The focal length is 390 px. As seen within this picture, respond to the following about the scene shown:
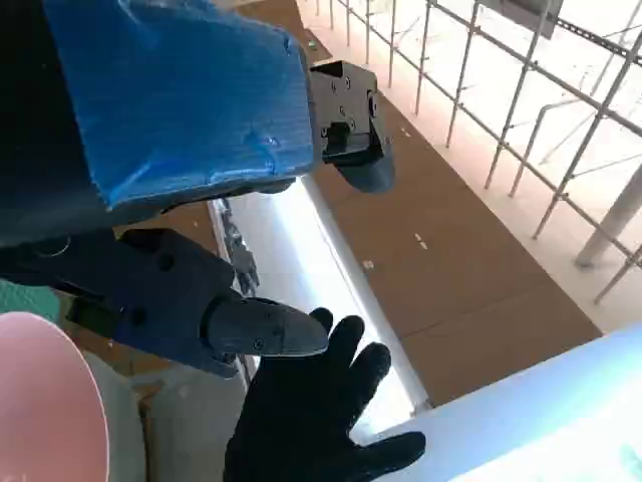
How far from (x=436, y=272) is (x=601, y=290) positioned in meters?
1.019

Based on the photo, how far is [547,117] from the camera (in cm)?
270.4

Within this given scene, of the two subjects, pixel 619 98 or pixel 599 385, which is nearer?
pixel 599 385

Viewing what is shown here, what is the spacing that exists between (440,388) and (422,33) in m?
3.163

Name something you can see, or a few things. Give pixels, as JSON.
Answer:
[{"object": "glove", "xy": [312, 423]}]

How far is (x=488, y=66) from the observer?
302.3 centimetres

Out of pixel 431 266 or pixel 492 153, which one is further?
pixel 492 153

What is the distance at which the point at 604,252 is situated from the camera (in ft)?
7.553

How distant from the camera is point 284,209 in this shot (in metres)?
2.962

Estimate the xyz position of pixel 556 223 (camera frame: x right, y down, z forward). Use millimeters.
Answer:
(1565, -132, 2586)

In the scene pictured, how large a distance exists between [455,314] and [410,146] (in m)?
1.349

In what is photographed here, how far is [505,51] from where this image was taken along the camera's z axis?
271.1 cm

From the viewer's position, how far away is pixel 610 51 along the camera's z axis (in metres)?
2.168

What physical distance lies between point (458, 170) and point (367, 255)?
1.321 metres

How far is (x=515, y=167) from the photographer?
9.342 feet

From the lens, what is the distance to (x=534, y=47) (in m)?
2.423

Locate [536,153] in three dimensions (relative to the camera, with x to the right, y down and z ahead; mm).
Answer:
(1522, -635, 2749)

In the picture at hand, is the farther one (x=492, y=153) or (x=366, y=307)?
(x=492, y=153)
